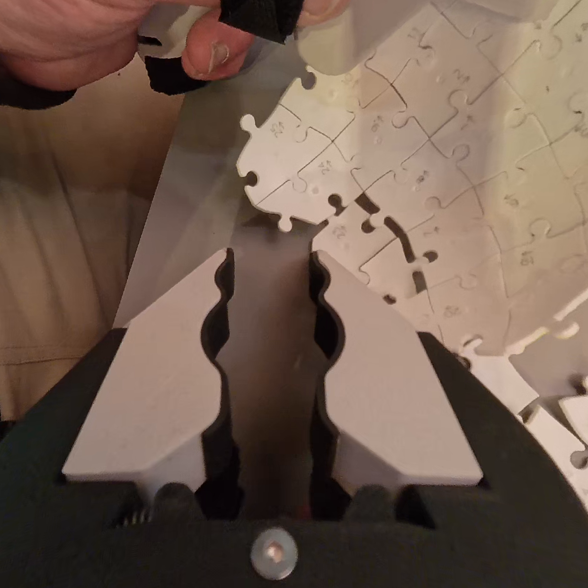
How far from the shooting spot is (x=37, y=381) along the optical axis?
174 millimetres

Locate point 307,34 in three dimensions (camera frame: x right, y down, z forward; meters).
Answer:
(0.004, -0.082, 0.120)

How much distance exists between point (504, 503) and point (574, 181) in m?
0.094

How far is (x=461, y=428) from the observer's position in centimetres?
7.3

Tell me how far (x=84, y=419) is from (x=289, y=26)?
11.0 centimetres

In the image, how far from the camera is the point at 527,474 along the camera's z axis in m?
0.066

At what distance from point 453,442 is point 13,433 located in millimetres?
79

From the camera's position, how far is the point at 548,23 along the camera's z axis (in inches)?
4.35

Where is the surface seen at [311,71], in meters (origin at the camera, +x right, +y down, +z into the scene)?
(0.006, -0.080, 0.137)

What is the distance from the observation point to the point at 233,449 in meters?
0.141

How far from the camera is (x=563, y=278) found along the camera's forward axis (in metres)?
0.109

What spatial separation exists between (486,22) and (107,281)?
8.41 inches

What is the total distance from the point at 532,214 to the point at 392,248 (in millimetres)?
45

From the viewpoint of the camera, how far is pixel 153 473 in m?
0.062

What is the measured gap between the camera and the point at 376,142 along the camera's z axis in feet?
0.475

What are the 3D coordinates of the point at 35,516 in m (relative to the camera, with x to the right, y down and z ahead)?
(-0.039, 0.033, 0.055)

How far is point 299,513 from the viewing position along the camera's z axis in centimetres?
13.5

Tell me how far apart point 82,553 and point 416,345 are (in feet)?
0.243
